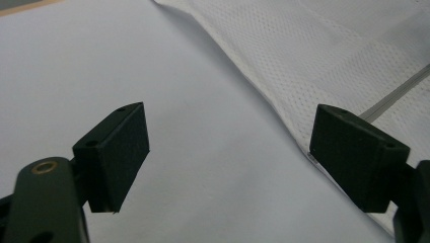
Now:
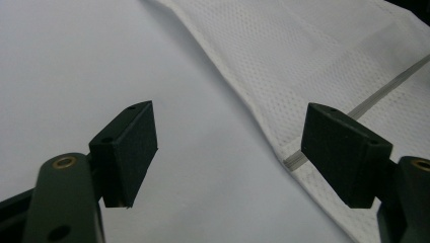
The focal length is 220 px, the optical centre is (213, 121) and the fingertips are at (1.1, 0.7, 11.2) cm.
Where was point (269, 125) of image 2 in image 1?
[291, 119]
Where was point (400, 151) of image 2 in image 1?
out of view
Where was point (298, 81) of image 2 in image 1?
[319, 75]
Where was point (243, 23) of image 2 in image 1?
[261, 24]
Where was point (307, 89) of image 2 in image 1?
[329, 82]
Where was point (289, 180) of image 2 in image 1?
[315, 173]
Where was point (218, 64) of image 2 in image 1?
[238, 62]
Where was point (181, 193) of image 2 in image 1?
[206, 187]
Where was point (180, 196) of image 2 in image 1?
[205, 189]
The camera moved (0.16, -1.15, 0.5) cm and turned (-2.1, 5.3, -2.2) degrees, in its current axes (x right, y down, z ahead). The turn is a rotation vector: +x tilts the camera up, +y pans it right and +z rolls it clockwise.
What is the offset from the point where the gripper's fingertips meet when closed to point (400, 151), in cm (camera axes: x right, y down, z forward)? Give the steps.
Match in image 1: out of view, so can't triangulate
Estimated depth ≈ 22.2 cm
Right of the camera = (x − centre x) × depth / focal length = (400 − 213) × 22.2 / 220 = 18.9 cm
Down from the camera = (y − centre y) × depth / focal length = (151 − 121) × 22.2 / 220 = 3.0 cm
From the fingertips = (right, down, depth) − fingertips = (18.9, 3.0, 22.2) − (1.1, 0.7, 11.2) = (17.8, 2.3, 11.0) cm
Would the fingertips close on that exact spot? no
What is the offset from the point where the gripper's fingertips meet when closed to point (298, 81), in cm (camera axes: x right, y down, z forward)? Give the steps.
Match in image 1: (319, 75)
Lens distortion: small
Corrected for the turn = (319, 75) rotated by (2.1, -5.3, 2.2) degrees = (297, 72)
Shift in y = 72 − 81 = -9 px, too small to triangulate
Estimated depth ≈ 25.8 cm
Right of the camera = (x − centre x) × depth / focal length = (298 − 213) × 25.8 / 220 = 10.0 cm
Down from the camera = (y − centre y) × depth / focal length = (81 − 121) × 25.8 / 220 = -4.7 cm
From the fingertips = (right, down, depth) − fingertips = (10.0, -4.7, 25.8) − (1.1, 0.7, 11.2) = (8.9, -5.4, 14.6) cm
Would the fingertips close on that exact spot? no
